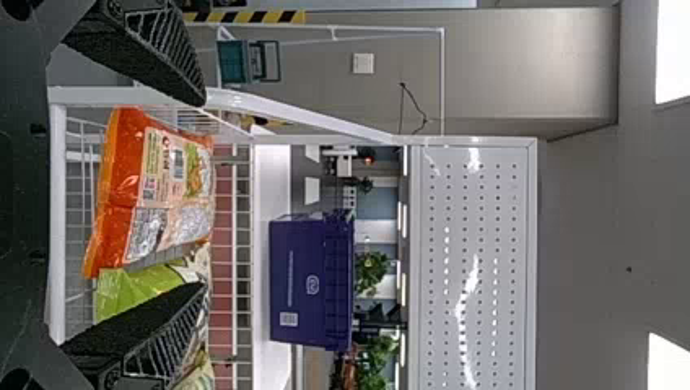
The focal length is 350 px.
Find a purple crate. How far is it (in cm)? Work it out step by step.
Location: (296, 275)
Endpoints: (311, 216), (311, 345)
Apparent span = 345 - 216 = 129 px
True span ~ 51.9 cm
Depth = focal length * true span / apparent span = 350 * 51.9 / 129 = 140.8 cm
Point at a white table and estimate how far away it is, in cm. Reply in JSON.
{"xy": [272, 179], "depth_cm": 147.8}
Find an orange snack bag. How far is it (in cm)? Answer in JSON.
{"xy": [117, 179], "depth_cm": 31.9}
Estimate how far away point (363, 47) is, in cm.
221.7
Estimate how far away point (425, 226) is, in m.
0.537
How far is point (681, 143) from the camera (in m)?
1.678
